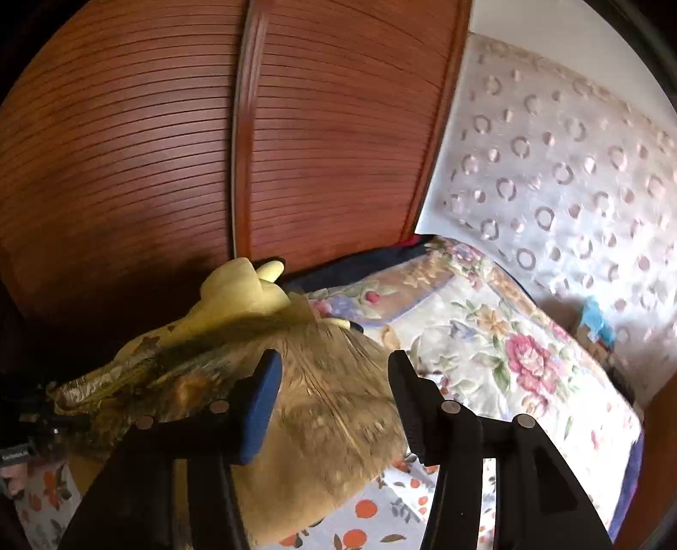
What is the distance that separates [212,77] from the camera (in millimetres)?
384

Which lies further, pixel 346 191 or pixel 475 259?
pixel 475 259

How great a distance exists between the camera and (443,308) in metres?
0.821

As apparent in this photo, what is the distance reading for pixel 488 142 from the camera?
1406 millimetres

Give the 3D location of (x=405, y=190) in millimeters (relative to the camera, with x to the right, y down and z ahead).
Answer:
(246, -310, 938)

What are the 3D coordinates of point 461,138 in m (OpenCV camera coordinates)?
(0.842, -0.954, 1.549)

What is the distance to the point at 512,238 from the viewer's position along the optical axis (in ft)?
4.841

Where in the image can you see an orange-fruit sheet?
(366, 512)

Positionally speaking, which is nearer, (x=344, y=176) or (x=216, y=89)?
(x=216, y=89)

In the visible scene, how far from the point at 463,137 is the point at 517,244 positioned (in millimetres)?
803

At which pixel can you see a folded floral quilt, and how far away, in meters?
(486, 340), 0.760 meters

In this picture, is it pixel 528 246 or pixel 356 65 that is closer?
pixel 356 65

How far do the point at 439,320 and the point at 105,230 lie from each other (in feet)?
3.025

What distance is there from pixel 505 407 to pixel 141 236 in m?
1.008

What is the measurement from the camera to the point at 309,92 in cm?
51.3

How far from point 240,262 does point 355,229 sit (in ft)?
1.484

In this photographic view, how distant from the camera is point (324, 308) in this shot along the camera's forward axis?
2.224 ft

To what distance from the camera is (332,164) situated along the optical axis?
684 millimetres

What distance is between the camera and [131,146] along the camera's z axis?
1.199ft
